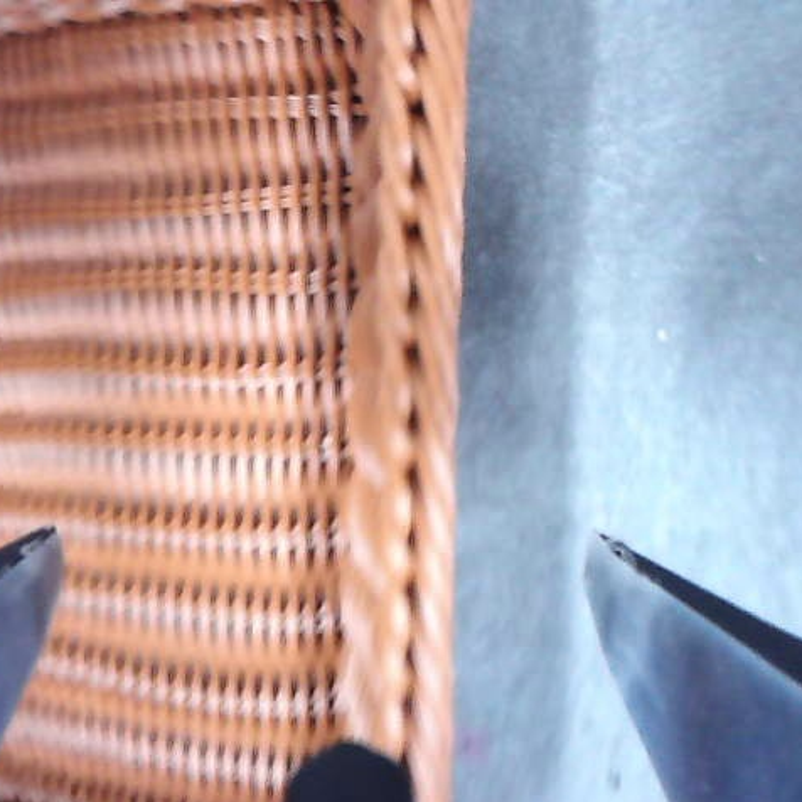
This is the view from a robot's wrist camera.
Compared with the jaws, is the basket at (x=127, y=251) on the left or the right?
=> Confirmed: left.
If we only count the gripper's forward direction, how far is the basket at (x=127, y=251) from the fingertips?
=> Roughly 0.099 meters.
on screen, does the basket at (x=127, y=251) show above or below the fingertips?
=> In the 2D image, the basket at (x=127, y=251) is above the fingertips.
